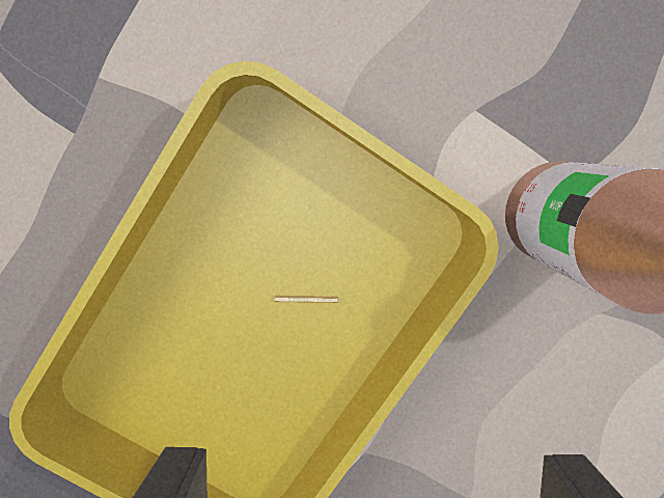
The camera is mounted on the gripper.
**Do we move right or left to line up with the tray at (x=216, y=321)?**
left

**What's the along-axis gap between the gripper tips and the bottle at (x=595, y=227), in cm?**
7.8cm

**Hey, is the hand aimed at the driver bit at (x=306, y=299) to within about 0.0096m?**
no

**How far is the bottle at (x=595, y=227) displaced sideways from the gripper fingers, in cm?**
8.1cm right

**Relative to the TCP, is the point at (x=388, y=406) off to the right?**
yes

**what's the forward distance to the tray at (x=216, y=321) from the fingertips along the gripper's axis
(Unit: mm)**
158mm

